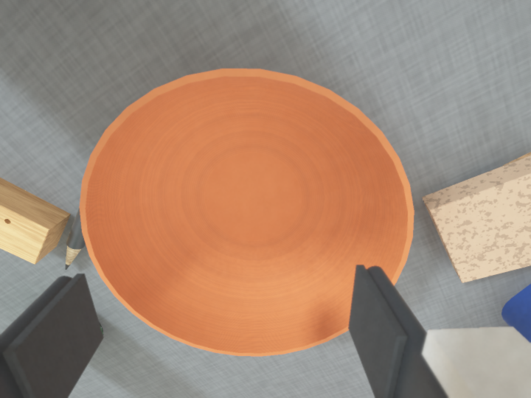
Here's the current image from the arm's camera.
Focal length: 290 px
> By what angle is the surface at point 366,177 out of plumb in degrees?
32
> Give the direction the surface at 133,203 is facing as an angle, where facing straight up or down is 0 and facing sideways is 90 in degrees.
58
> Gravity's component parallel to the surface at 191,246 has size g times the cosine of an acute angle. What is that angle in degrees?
53
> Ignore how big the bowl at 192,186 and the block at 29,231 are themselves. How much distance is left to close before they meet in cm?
6.3
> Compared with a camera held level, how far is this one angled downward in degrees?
65
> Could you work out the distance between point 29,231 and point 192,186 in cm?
11.9
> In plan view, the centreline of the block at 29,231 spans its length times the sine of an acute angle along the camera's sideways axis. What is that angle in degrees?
58
